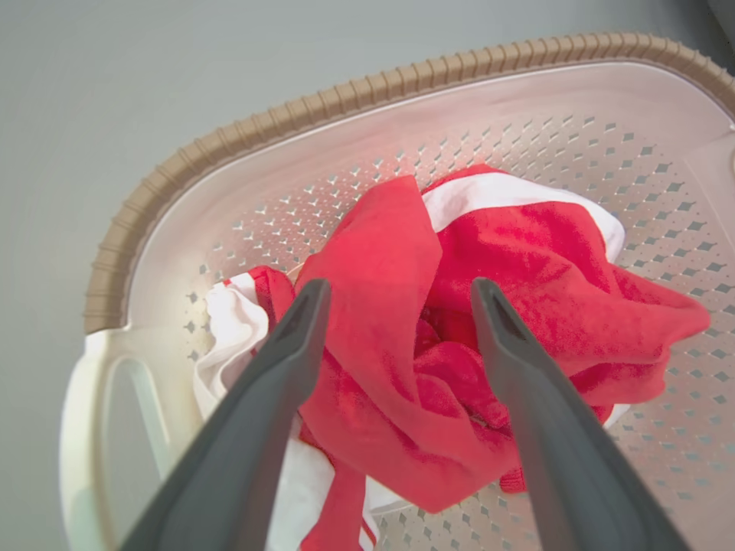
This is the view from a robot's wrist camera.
Weighing pixel (215, 233) against pixel (416, 396) for camera distance, the nearer is pixel (416, 396).
In this image, the depth of pixel (444, 451) is roughly 13.8 centimetres.
The direct distance between pixel (154, 257) and pixel (215, 233) works out to 3.2 centimetres.
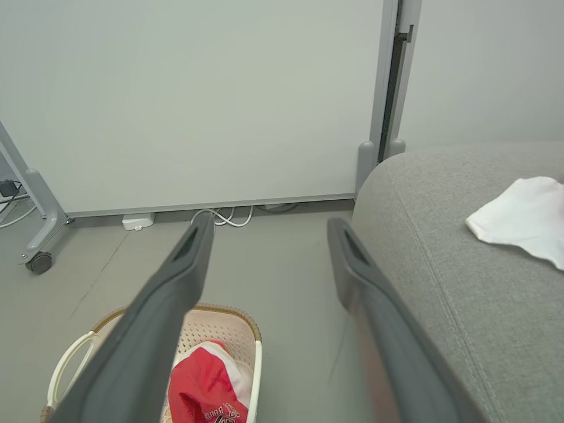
Weighing pixel (19, 22) against pixel (505, 279) for camera distance, the nearer is pixel (505, 279).
In this image, the depth of pixel (204, 64) is roughly 63.4 centimetres.
The direct distance between pixel (19, 22) and pixel (505, 279) works out to 95.1 centimetres.
